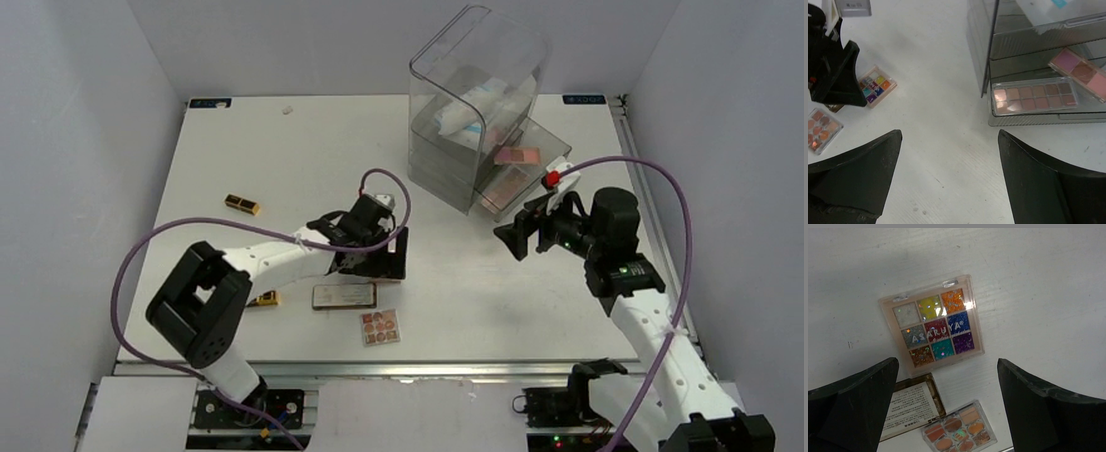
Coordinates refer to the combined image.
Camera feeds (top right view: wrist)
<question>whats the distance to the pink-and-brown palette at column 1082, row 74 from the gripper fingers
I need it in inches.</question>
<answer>10.6 inches</answer>
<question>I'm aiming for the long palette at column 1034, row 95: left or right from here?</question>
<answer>right</answer>
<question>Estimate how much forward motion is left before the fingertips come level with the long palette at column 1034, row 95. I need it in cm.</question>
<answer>12.2 centimetres</answer>
